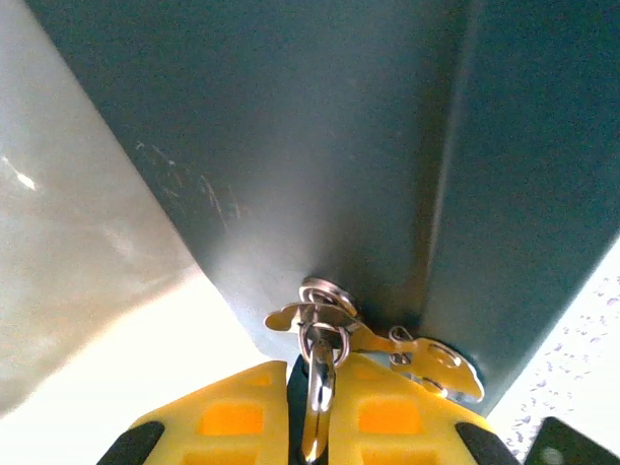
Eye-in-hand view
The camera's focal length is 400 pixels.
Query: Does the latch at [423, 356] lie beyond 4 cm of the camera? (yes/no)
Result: Yes.
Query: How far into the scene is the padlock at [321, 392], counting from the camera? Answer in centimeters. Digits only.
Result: 6.8
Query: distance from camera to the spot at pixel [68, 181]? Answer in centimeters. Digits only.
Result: 6.8
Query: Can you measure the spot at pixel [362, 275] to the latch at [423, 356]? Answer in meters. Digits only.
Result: 0.024
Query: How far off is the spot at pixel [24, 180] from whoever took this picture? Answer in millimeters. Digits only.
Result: 62
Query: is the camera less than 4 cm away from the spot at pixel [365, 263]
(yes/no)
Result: No.
